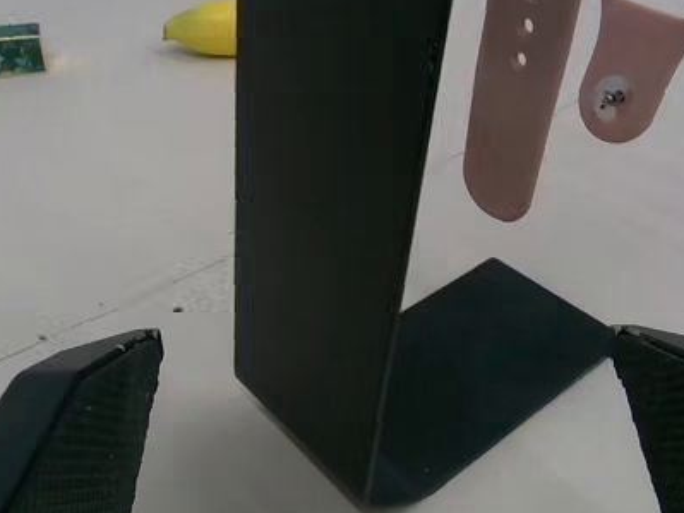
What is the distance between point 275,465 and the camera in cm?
17.6

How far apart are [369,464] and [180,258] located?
12.4cm

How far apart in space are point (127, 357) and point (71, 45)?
375 millimetres

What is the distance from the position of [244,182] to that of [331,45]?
1.67 inches

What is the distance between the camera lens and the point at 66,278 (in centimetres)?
23.5

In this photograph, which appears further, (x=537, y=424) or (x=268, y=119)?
(x=537, y=424)

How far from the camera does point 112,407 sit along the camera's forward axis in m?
0.081

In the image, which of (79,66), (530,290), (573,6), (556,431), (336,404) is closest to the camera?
(573,6)

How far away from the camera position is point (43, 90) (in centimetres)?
36.1

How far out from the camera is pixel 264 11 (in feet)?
0.405

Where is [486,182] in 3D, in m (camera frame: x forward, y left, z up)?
(0.152, -0.032, 0.016)

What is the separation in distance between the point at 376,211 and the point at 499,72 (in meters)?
0.044

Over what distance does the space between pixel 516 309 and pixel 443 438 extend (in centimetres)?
6.3

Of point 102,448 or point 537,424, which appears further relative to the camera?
point 537,424

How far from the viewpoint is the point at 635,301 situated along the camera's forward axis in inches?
9.31

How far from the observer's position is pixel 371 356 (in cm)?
13.4

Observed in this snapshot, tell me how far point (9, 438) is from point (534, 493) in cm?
14.2

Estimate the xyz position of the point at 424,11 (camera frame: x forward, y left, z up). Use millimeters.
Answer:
(97, -12, 35)

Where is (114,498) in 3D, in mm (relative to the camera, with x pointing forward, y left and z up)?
(80, 28, -29)

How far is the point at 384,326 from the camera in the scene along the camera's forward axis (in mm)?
127

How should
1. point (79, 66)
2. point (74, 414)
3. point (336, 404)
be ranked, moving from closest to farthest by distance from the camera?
point (74, 414)
point (336, 404)
point (79, 66)

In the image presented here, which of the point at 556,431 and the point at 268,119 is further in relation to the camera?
the point at 556,431

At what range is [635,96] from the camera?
6.01 inches
